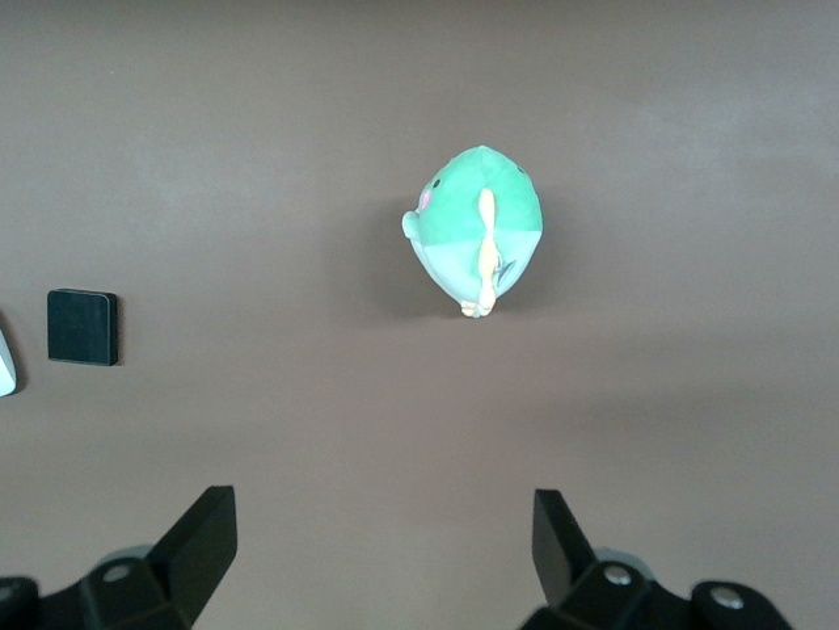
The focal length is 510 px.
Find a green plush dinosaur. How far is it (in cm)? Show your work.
Position in the image: (473, 229)
Opposite edges: (431, 179), (522, 270)
Size in pixels = √((522 - 431)² + (270 - 179)²) = 129 px
Real size ≈ 10.6 cm
Distance from the camera = focal length · real size / size in pixels = 510 · 10.6 / 129 = 41.9 cm
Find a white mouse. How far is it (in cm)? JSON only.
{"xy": [7, 368], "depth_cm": 58.8}
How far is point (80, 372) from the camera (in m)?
0.601
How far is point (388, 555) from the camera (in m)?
0.629
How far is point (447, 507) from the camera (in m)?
0.618
